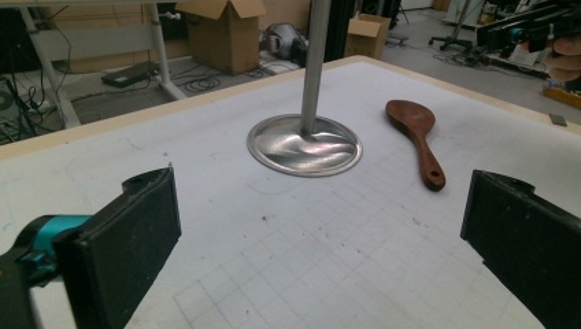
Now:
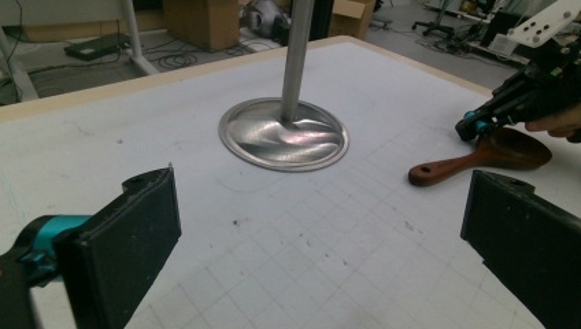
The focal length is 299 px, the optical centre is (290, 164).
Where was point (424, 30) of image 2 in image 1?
[441, 45]
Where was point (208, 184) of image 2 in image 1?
[240, 187]
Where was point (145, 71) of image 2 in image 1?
[174, 96]
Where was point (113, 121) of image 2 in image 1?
[158, 137]
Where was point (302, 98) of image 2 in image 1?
[319, 113]
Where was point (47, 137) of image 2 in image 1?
[107, 152]
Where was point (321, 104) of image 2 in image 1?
[337, 119]
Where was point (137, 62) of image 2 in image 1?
[166, 87]
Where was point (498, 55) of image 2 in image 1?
[519, 66]
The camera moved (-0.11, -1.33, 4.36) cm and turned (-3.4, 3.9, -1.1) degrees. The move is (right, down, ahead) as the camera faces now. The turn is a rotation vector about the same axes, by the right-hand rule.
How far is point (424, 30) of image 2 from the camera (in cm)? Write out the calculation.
Match in image 1: (441, 45)
Lens distortion: small
Corrected for the turn = (441, 45) rotated by (3.4, -3.9, 1.1) degrees = (422, 31)
Disparity in x = 422 − 424 = -2 px, too small to triangulate
Depth ≈ 326.6 cm
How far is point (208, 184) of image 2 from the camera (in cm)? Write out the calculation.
Match in image 1: (240, 187)
Lens distortion: small
Corrected for the turn = (240, 187) rotated by (3.4, -3.9, 1.1) degrees = (219, 168)
Disparity in y = 168 − 184 = -16 px
Pixels from centre = 168 − 164 = 4 px
Depth = (focal length × move down − pixels from centre × move ahead) ÷ disparity = (299 × (-1.33) − 4 × 4.36) ÷ (-16) = (-397.67 − 17.44) ÷ (-16) = -415.11 ÷ (-16) = 25.9 cm
